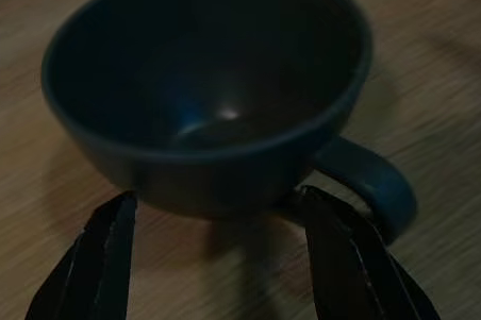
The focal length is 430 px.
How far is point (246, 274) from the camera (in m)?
0.145
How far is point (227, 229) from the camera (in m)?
0.158
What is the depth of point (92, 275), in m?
0.075
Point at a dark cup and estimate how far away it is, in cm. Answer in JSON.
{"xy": [231, 120], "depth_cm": 18.7}
